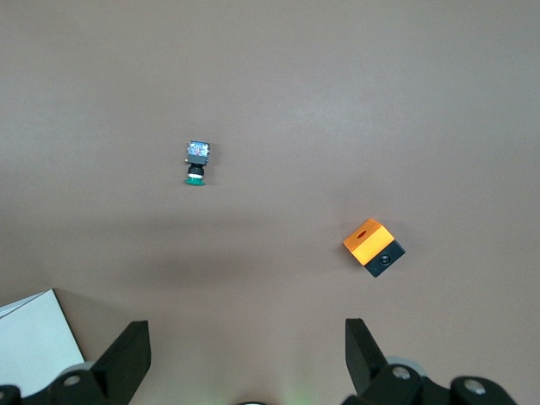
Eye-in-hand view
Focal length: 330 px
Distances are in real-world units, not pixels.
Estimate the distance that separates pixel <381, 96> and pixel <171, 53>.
The segment joining pixel <381, 96> and pixel <171, 53> has a length of 39 centimeters.
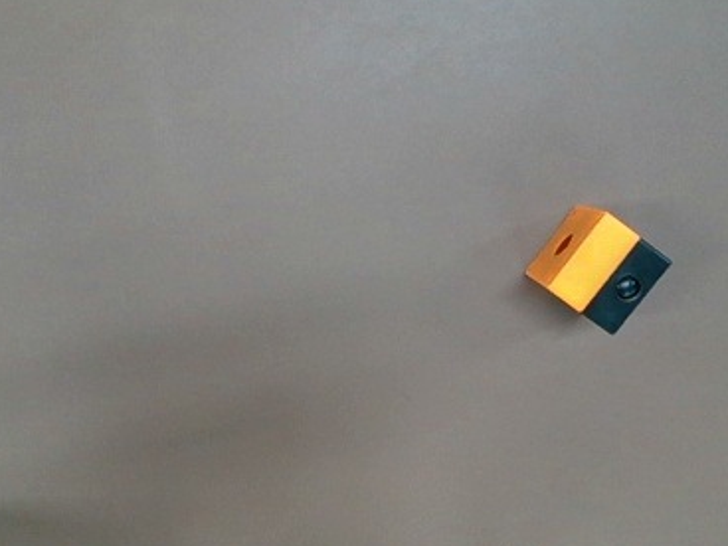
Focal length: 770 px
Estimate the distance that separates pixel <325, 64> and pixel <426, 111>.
The segment joining pixel <325, 64> and pixel <426, 111> has a length of 9 centimeters.
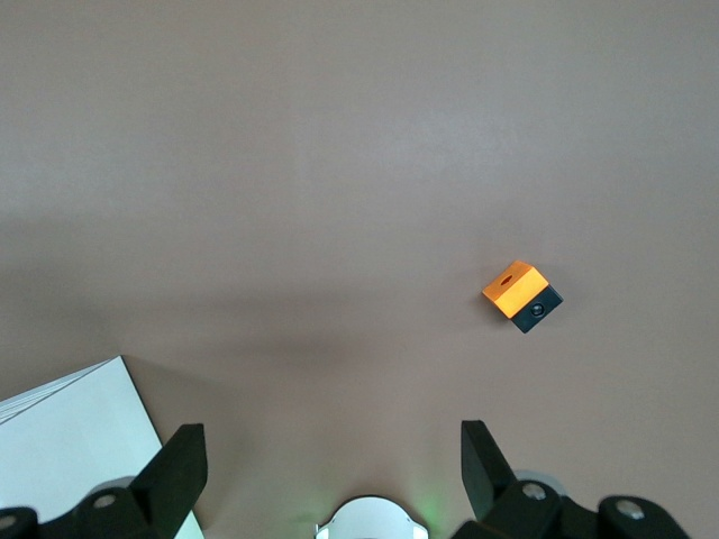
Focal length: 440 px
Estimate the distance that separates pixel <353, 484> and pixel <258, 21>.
The segment joining pixel <353, 484> and pixel <258, 21> has a length of 74 centimeters.
